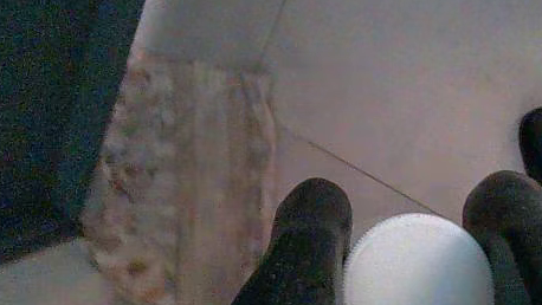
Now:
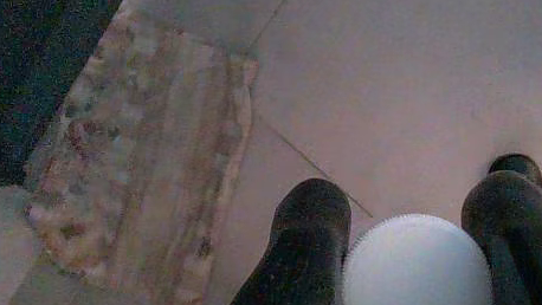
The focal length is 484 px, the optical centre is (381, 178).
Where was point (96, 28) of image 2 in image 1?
[113, 79]
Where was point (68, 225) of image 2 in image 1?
[131, 264]
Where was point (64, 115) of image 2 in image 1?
[105, 163]
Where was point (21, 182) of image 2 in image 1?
[81, 234]
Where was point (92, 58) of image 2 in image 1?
[118, 105]
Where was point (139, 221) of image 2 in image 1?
[194, 248]
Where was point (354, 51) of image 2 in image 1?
[359, 42]
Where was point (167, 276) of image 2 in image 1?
[231, 293]
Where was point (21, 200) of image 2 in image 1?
[85, 249]
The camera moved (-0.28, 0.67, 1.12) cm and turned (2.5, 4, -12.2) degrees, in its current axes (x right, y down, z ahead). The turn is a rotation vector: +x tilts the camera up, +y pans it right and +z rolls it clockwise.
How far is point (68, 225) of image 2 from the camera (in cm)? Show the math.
In image 1: (131, 264)
Lens distortion: too large to triangulate
Depth by eye ≈ 72.1 cm
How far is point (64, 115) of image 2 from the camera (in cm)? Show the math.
In image 1: (105, 163)
Lens distortion: small
Without the rotation = (105, 163) rotated by (-2.5, -4, 12.2) degrees = (67, 120)
Shift in y = 120 - 115 = 5 px, too small to triangulate
Depth by eye ≈ 70.3 cm
